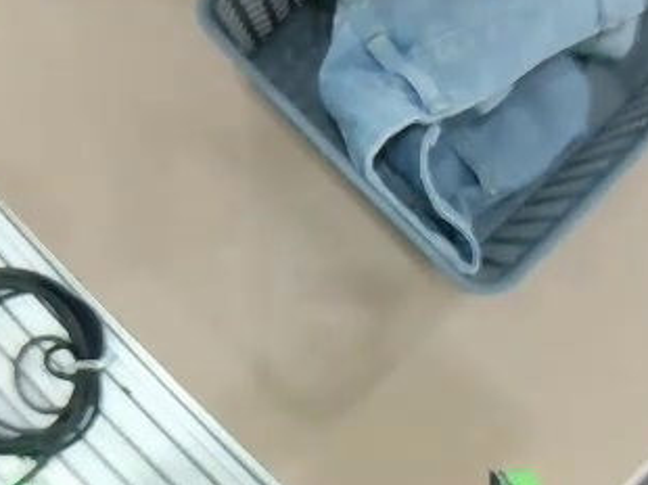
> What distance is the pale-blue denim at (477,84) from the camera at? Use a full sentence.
In camera coordinates, the pale-blue denim at (477,84) has a depth of 41.6 centimeters.
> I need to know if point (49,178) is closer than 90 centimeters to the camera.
Yes
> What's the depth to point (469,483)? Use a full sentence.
Point (469,483) lies at roughly 49.7 centimeters from the camera.
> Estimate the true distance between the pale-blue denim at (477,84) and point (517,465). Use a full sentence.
Taking depth into account, the pale-blue denim at (477,84) and point (517,465) are 25.8 centimeters apart.
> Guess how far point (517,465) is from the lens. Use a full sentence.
The distance from the camera to point (517,465) is 49.7 centimeters.
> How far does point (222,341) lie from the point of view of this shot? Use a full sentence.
The depth at point (222,341) is 50.1 centimeters.
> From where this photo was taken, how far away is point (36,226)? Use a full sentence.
The distance from the camera to point (36,226) is 50.4 centimeters.
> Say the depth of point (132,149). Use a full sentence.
Point (132,149) sits 50.6 centimeters from the camera.
